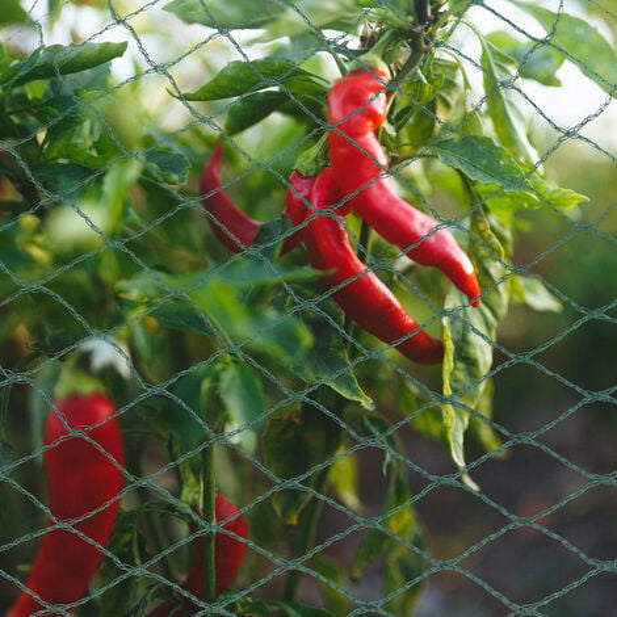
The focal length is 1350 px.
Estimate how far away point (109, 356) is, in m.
0.669
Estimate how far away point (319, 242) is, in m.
0.649
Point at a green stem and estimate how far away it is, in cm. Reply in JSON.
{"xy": [210, 520], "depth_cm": 69.1}
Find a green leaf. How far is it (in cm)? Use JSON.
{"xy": [471, 335], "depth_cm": 68.7}
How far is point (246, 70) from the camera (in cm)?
65.8
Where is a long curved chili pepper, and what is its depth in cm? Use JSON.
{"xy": [378, 189], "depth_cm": 63.8}
